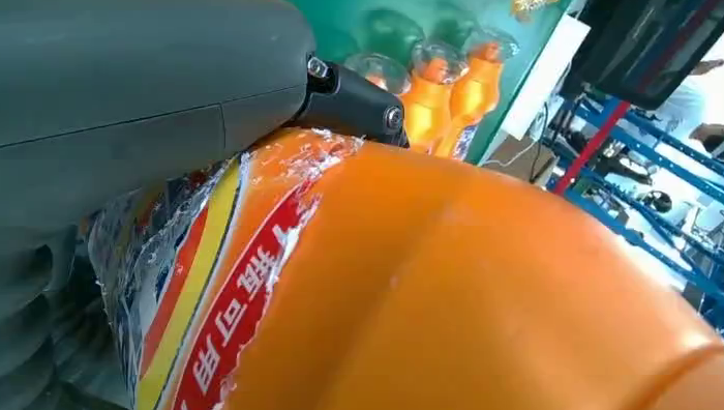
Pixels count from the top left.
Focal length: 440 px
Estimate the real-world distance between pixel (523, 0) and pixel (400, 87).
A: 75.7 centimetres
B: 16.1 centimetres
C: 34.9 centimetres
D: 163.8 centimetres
B

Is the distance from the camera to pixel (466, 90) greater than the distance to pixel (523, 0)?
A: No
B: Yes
B

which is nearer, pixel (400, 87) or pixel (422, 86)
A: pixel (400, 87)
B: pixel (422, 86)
A

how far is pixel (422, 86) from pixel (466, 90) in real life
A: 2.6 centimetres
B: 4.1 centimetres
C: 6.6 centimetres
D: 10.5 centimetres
D

